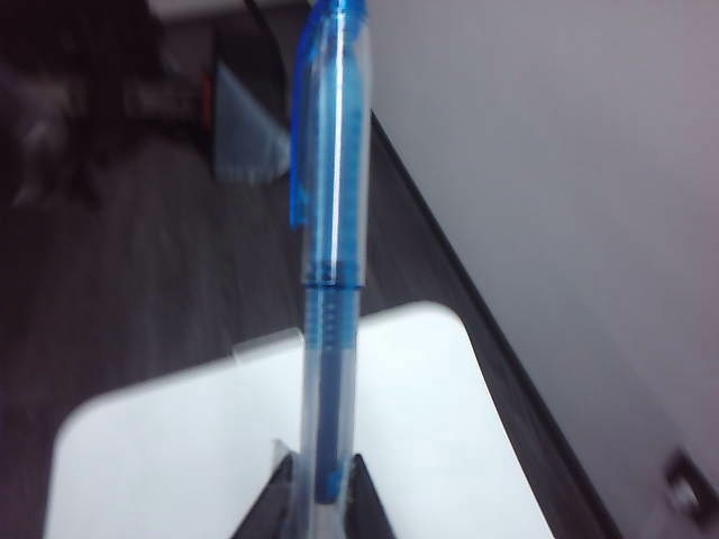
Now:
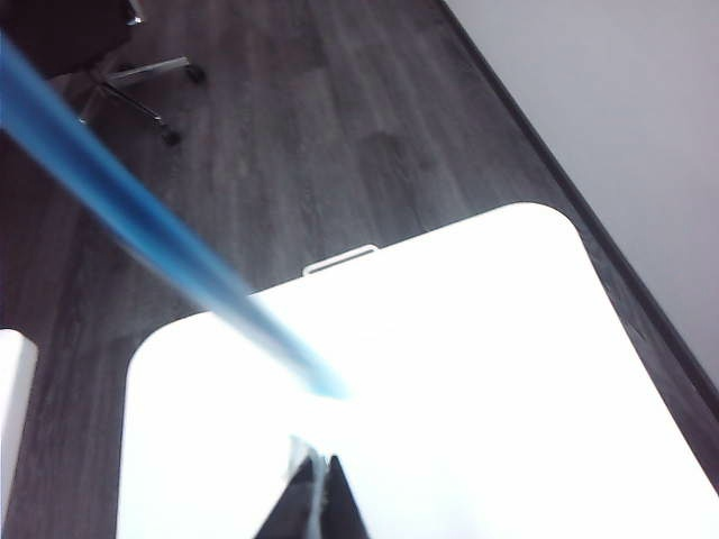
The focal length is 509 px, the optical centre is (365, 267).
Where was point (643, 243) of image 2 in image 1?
[528, 339]
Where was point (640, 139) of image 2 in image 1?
[525, 253]
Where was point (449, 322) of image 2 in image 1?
[362, 409]
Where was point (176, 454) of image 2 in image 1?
[99, 529]
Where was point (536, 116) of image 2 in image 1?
[443, 219]
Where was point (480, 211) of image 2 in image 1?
[392, 299]
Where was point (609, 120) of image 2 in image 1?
[501, 233]
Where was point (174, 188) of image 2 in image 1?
[89, 252]
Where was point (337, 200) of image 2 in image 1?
[259, 278]
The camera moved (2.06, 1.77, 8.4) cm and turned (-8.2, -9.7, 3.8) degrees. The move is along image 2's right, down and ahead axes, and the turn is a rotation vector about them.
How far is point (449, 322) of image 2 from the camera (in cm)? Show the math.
Same point in image 1: (362, 409)
Lens distortion: small
Without the rotation = (362, 409) rotated by (8.2, 9.7, -3.8) degrees = (455, 331)
Shift in y = 331 - 322 = 9 px, too small to triangulate
Estimated depth: about 46.7 cm
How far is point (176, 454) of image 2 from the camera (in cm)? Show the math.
Same point in image 1: (99, 529)
Lens distortion: small
Without the rotation = (99, 529) rotated by (8.2, 9.7, -3.8) degrees = (226, 441)
Shift in x = 226 - 176 = 50 px
Pixels from centre = 226 - 365 = -139 px
Depth = (focal length * move right - pixels from centre * move ahead) / shift = (509 * 2.06 - (-139) * 8.4) / 50 = (1048.54 - (-1167.6)) / 50 = 2216.14 / 50 = 44.3 cm
